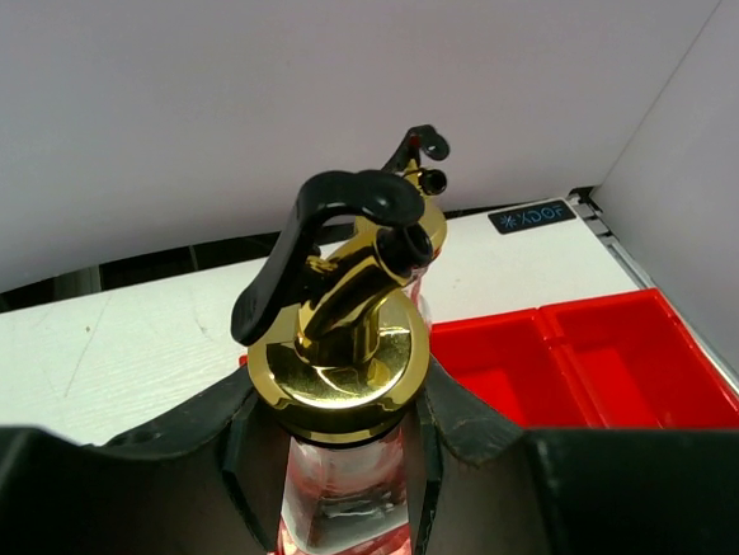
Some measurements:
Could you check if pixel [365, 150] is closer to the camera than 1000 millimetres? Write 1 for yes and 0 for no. 1
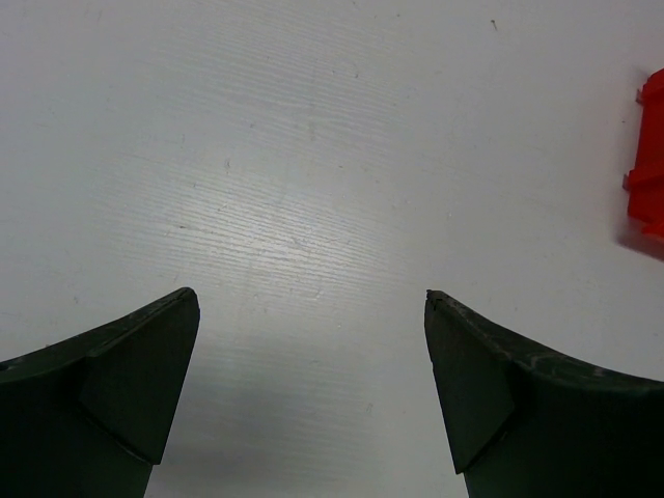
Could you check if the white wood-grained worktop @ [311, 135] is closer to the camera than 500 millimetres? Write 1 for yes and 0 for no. 1
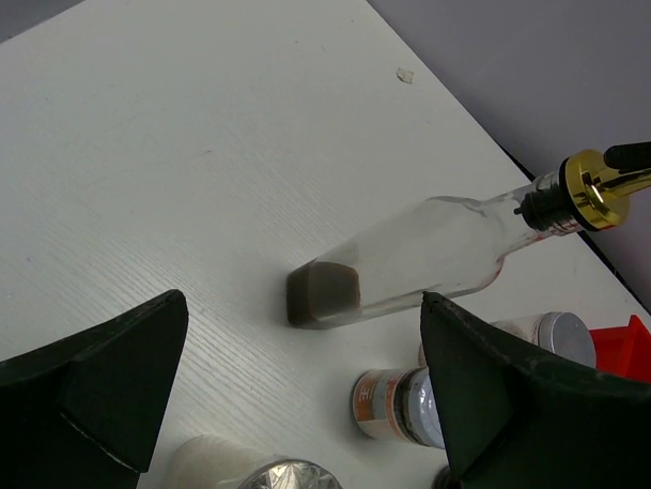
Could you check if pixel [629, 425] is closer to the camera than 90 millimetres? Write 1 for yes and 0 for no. 1
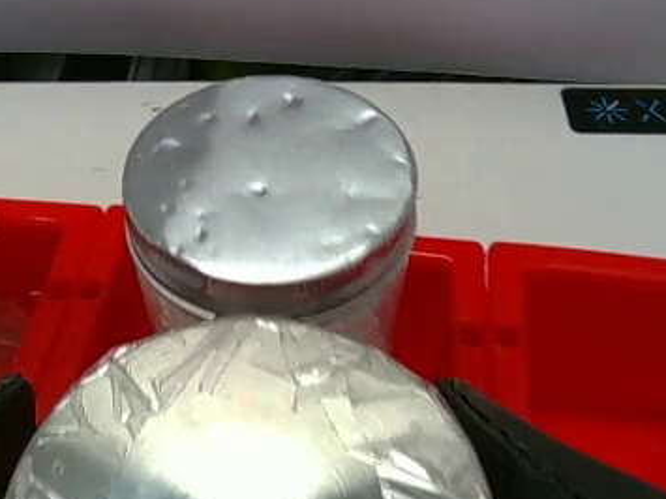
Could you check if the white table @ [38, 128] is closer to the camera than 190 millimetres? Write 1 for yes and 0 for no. 0
